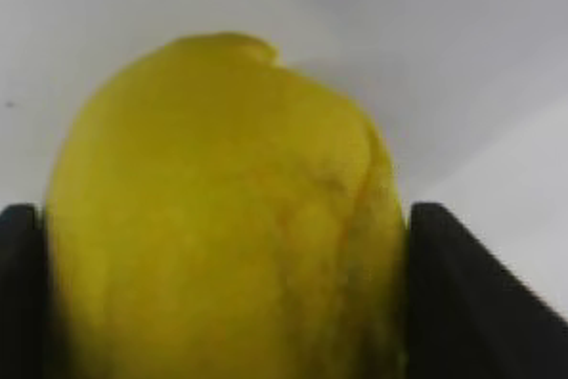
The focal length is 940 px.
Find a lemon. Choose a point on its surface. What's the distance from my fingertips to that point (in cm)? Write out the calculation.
Where the fingertips would meet: at (220, 269), depth ≈ 12.1 cm
Lemon: at (228, 221), depth ≈ 10.1 cm
Forward = object depth - fingertip depth = 10.1 - 12.1 = -2.0 cm
Right of the fingertips ≈ 0.1 cm
Down from the fingertips ≈ -0.9 cm
Total distance = √(forward² + right² + down²) = √((-2.0)² + 0.1² + (-0.9)²) = 2.2 cm
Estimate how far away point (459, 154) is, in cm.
14.0
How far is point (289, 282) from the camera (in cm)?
10.1
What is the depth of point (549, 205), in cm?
14.2
